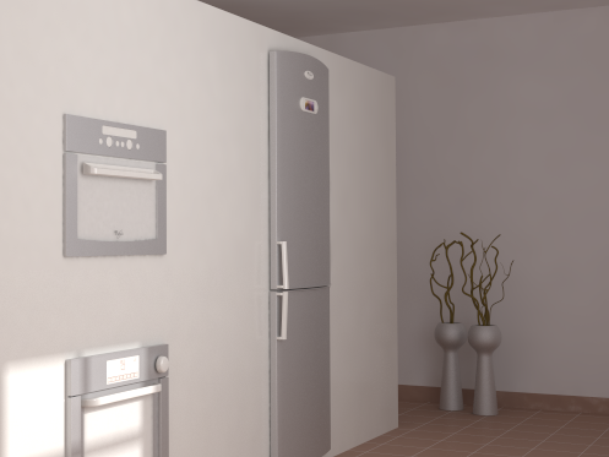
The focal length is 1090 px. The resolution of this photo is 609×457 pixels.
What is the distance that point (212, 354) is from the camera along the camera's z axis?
4.28 m

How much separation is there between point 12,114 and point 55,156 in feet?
0.78

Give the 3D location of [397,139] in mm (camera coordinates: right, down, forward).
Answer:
(621, -603, 7388)

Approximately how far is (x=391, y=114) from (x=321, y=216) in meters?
1.31

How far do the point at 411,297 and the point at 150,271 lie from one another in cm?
371

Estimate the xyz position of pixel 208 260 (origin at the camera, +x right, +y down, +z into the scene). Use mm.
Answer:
(-377, 125, 4263)

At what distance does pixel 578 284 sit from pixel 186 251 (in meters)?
3.53

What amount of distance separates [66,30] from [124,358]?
3.67 feet

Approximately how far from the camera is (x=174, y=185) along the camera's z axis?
4027 mm

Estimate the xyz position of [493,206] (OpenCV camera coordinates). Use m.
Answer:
(1.20, -0.14, 7.12)

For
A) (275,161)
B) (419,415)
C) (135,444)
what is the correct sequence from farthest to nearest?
(419,415), (275,161), (135,444)

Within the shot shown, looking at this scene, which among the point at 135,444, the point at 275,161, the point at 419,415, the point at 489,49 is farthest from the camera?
the point at 489,49

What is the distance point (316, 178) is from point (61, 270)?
1.91m

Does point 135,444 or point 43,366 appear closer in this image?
point 43,366

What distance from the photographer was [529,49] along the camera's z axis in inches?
277

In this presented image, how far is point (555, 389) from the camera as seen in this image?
6.96 m

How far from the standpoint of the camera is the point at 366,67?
5.88 meters

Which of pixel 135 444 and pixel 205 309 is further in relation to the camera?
pixel 205 309

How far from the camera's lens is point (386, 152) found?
6.15 meters

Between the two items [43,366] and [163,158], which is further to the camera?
[163,158]

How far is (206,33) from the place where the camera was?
4.26 m

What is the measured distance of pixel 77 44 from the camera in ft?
11.4

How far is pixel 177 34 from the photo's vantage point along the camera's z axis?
4.05 meters
